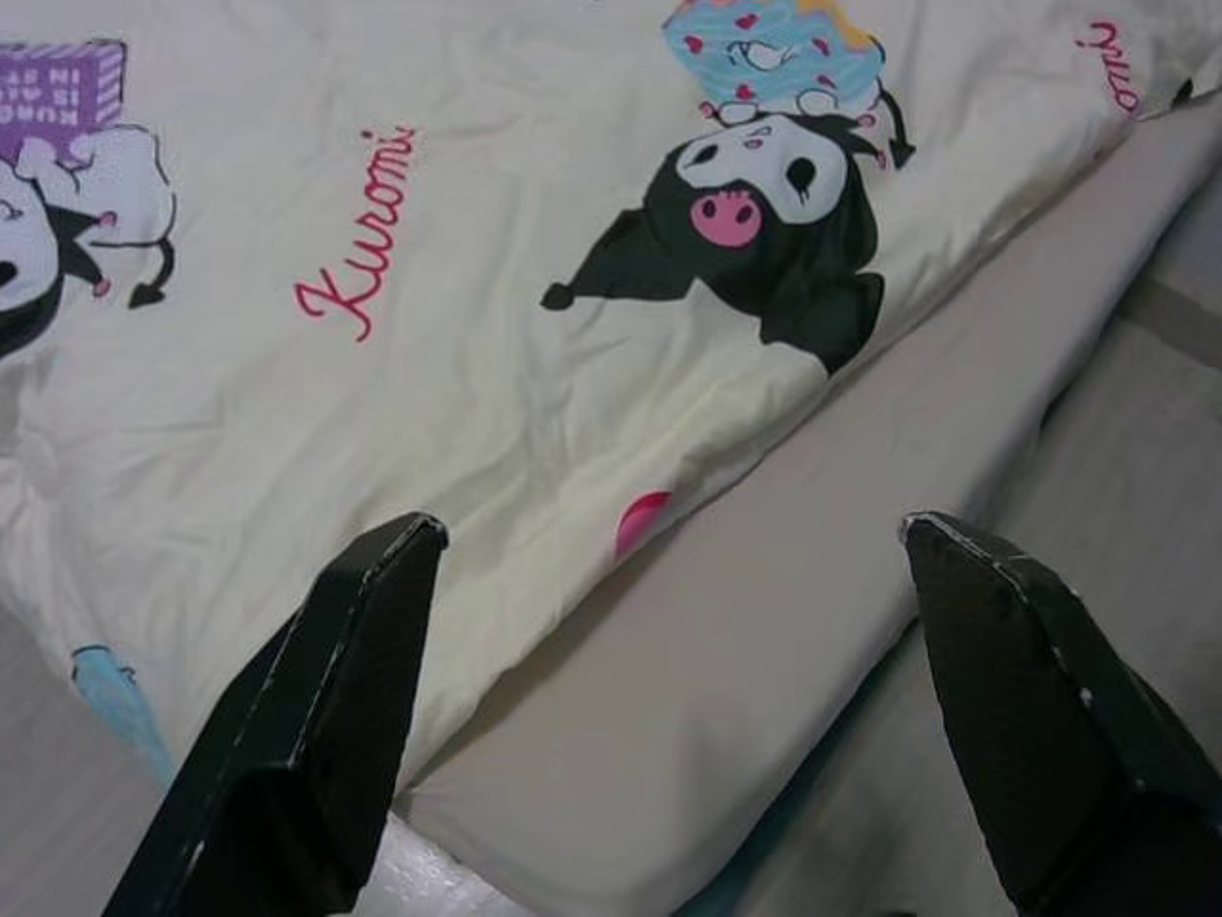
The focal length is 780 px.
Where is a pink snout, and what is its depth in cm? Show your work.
Pixel: (728, 218)
Opposite edges: (692, 219), (760, 219)
Size in pixels = 760 − 692 = 68 px
Physical size ≈ 3.9 cm
Distance from the camera = focal length × physical size / size in pixels = 780 × 3.9 / 68 = 44.7 cm
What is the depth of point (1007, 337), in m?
0.47
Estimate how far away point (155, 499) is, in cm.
38.4
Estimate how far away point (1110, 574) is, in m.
0.84
